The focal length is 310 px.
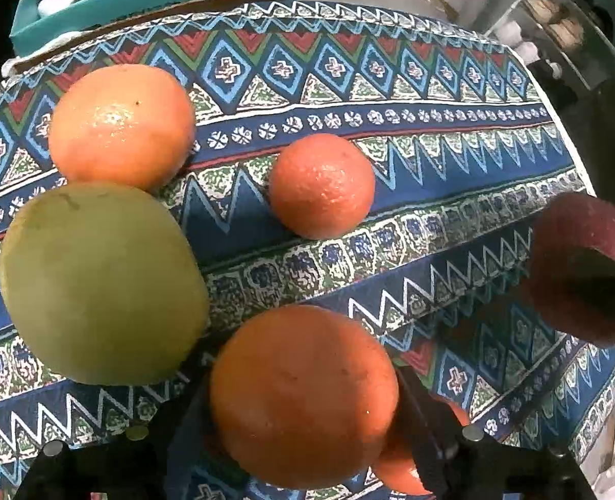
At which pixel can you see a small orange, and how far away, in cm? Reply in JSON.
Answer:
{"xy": [321, 185], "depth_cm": 12.1}

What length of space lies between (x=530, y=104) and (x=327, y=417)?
337 mm

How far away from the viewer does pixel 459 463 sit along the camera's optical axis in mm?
60

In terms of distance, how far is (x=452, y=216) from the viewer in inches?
7.22

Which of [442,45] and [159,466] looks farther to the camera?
[442,45]

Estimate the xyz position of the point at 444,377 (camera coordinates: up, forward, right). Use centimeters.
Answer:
(-6.8, 15.0, 7.6)

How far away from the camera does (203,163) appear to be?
5.82 inches

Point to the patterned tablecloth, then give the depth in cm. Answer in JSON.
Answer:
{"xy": [434, 113], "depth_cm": 20.3}

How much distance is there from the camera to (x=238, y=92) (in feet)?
0.509

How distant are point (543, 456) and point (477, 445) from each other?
22mm

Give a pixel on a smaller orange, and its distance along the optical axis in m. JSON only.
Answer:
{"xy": [400, 468], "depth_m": 0.092}

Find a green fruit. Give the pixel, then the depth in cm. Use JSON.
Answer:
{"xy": [102, 284], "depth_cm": 7.0}

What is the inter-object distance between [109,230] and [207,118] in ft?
0.330

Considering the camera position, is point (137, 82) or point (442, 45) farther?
point (442, 45)

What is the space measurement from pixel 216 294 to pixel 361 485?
117 mm

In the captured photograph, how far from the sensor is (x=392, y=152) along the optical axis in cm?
18.1

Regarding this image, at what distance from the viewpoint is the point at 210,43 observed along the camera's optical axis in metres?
0.144

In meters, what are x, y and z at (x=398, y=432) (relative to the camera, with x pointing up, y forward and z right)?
(-0.063, 0.092, 0.032)

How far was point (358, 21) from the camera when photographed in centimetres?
18.7

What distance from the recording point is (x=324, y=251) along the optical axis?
15.4cm

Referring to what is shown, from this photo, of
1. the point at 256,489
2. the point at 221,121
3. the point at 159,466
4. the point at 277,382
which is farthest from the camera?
the point at 221,121
